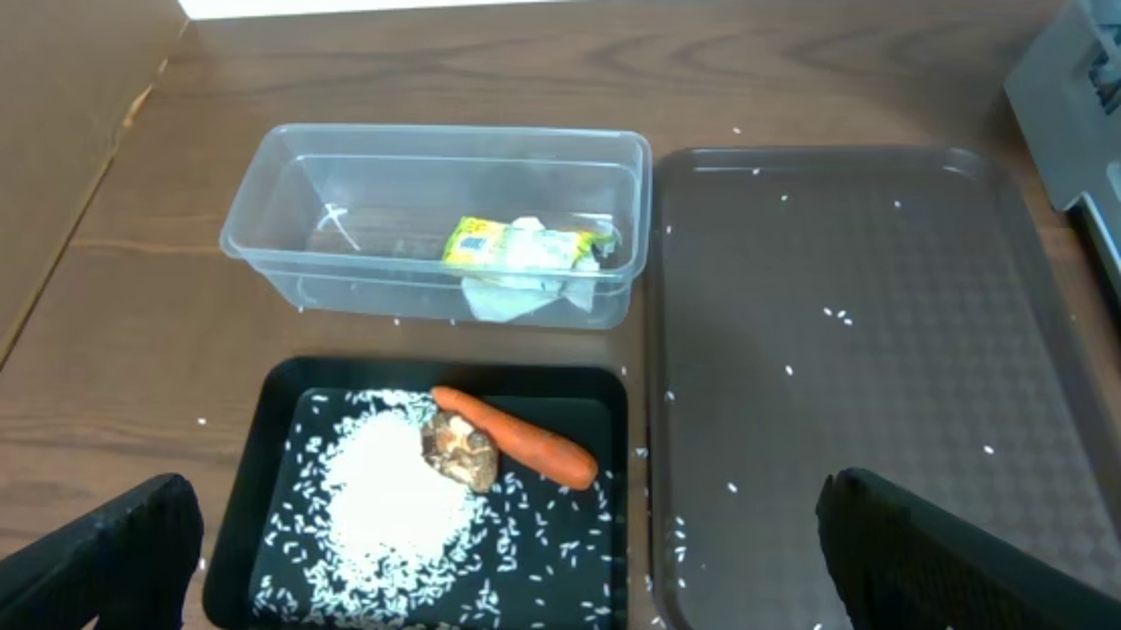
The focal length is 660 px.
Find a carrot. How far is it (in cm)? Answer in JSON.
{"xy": [528, 443], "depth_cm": 45.7}
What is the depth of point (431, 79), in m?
0.71
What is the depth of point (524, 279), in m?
0.47
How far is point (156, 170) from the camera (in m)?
0.69
